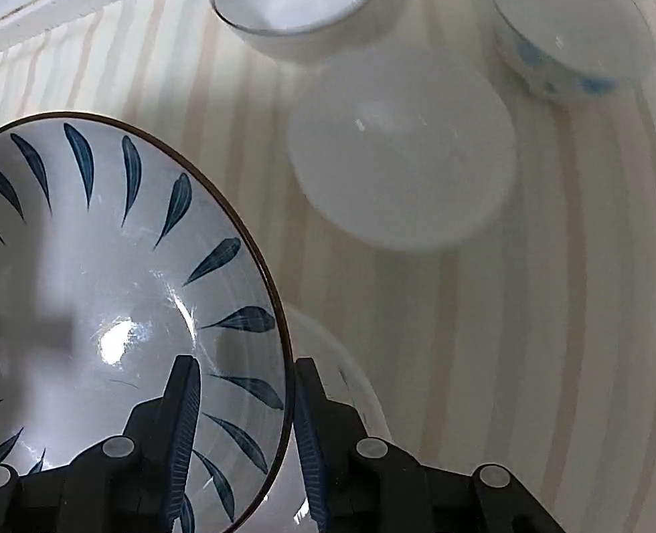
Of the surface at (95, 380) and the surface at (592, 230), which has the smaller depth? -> surface at (95, 380)
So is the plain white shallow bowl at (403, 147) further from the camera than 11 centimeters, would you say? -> Yes.
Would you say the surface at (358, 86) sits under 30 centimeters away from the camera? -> Yes.
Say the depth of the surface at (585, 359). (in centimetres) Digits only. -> 21.6
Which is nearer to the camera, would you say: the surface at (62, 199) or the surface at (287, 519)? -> surface at (62, 199)
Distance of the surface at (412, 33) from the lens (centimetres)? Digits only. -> 26.2
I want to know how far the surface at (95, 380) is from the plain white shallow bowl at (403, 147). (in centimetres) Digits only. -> 18.5
